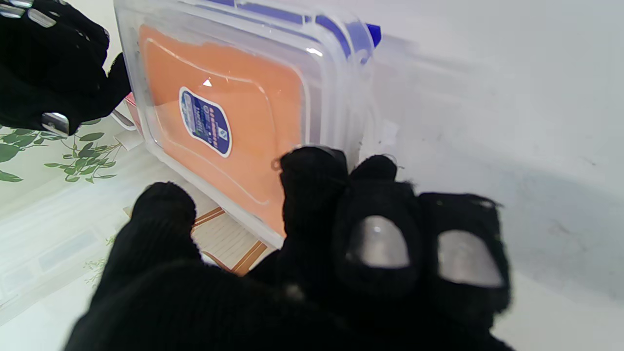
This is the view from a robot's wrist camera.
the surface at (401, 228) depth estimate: 6.5 centimetres
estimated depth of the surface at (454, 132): 17.4 centimetres
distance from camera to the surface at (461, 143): 17.5 centimetres
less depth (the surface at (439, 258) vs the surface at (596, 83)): the surface at (439, 258)
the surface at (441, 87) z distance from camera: 16.2 centimetres
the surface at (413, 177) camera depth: 21.7 centimetres
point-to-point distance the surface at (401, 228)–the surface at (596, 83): 13.3 centimetres
